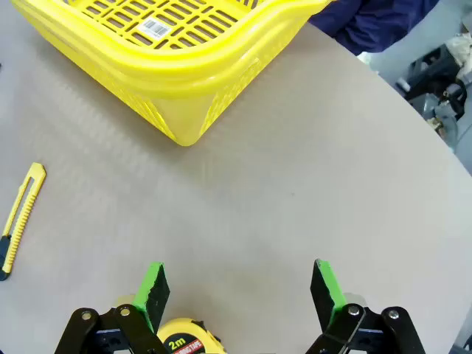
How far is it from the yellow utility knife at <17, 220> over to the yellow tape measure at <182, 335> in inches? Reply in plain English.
distance from the yellow utility knife at <17, 220> to the yellow tape measure at <182, 335> is roughly 8.2 in
